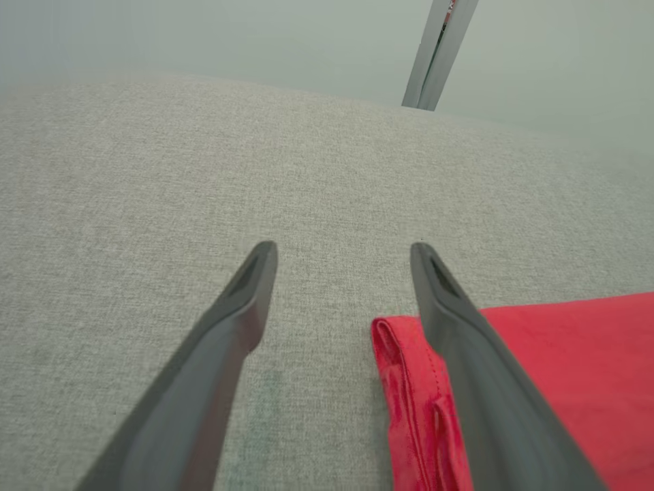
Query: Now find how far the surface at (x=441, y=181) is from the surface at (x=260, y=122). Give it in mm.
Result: It comes to 168 mm.
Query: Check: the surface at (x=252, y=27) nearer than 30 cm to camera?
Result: No
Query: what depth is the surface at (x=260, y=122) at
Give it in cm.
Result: It's roughly 29.8 cm from the lens.
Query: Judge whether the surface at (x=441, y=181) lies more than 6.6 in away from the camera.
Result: Yes
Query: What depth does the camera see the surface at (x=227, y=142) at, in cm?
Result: The camera is 26.8 cm from the surface at (x=227, y=142).
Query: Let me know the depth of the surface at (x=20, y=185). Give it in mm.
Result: 209 mm, roughly.
